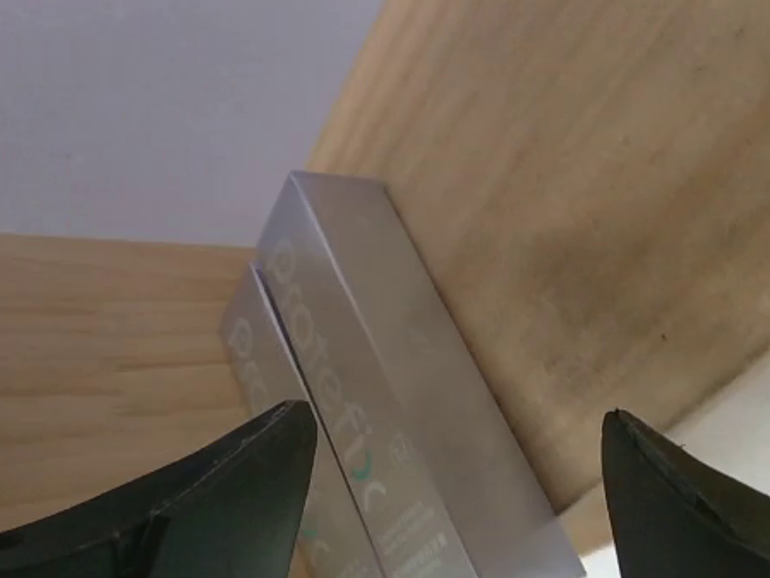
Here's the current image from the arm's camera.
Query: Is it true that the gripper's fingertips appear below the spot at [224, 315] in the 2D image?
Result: yes
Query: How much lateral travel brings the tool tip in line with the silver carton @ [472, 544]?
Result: 3 mm right
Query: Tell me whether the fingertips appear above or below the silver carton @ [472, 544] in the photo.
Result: above
